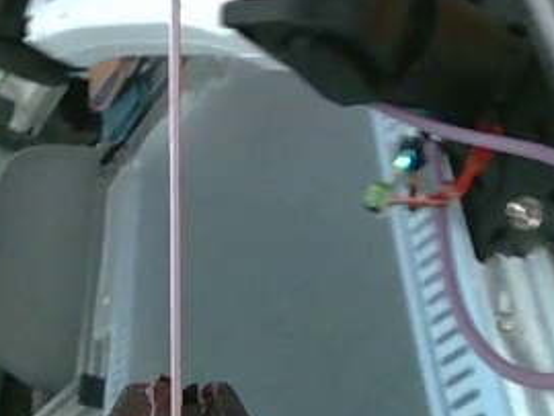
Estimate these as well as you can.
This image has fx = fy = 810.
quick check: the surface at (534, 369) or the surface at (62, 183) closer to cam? the surface at (534, 369)
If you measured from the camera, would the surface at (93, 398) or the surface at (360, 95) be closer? the surface at (360, 95)
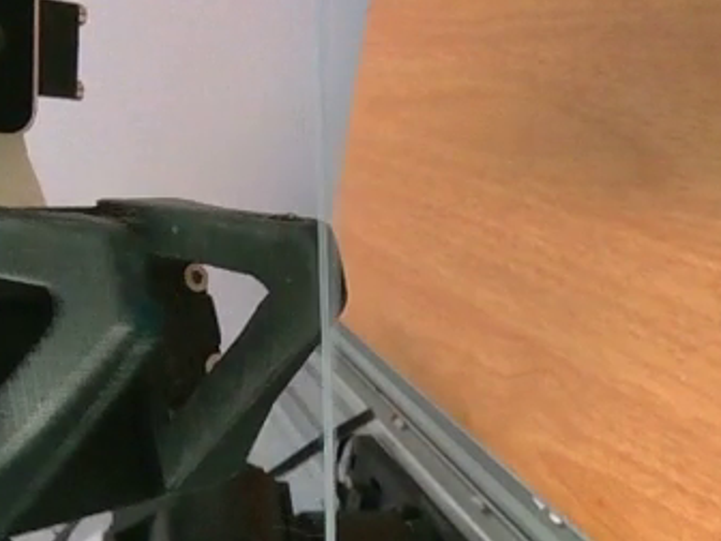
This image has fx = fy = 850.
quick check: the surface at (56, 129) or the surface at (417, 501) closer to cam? the surface at (417, 501)
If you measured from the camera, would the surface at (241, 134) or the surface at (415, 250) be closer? the surface at (415, 250)
